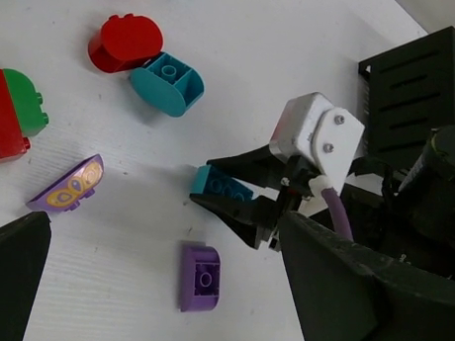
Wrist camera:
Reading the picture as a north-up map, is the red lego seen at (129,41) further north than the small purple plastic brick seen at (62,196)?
Yes

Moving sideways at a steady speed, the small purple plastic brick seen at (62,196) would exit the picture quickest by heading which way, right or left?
Left

